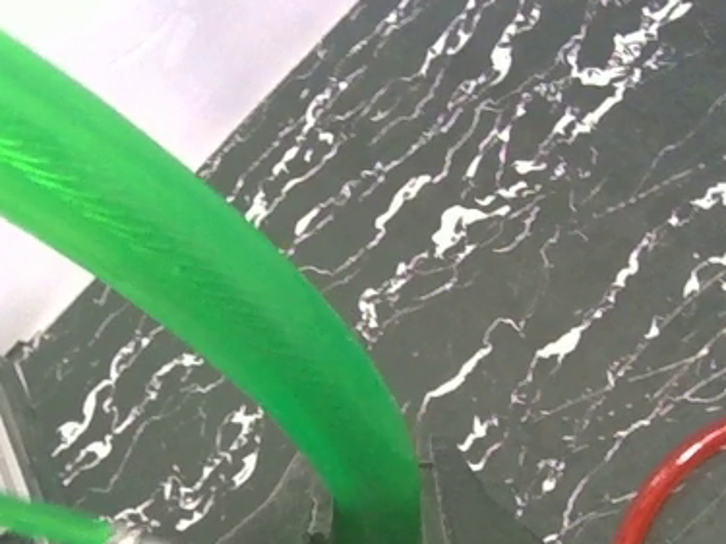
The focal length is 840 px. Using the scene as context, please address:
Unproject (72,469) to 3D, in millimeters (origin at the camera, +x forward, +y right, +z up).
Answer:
(664, -230, -157)

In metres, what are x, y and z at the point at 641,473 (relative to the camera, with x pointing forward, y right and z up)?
(0.433, 0.148, -0.107)

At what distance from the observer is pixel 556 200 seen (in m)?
0.544

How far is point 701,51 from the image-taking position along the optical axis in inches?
21.23

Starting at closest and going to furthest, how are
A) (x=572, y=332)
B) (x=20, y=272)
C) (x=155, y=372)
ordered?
(x=572, y=332)
(x=155, y=372)
(x=20, y=272)

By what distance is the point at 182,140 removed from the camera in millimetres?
775

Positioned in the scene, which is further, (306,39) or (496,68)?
(306,39)

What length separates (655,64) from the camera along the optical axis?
1.814 ft

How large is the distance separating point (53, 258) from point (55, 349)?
9.5cm

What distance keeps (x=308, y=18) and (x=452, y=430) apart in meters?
0.426

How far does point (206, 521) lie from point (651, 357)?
0.316 m

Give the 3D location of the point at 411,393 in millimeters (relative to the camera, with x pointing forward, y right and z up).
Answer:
(532, 31, -78)

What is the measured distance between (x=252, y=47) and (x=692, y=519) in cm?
55.4

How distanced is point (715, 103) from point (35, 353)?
593mm

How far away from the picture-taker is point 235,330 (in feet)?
0.279

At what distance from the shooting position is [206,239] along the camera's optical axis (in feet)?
0.261

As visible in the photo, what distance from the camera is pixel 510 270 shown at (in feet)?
1.761

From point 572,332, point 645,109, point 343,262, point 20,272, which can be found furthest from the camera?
point 20,272

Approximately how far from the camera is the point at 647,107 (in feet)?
1.776

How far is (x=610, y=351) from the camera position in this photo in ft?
1.556

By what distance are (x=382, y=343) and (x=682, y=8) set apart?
299 millimetres

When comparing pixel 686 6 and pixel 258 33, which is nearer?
pixel 686 6

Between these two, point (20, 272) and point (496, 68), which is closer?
point (496, 68)
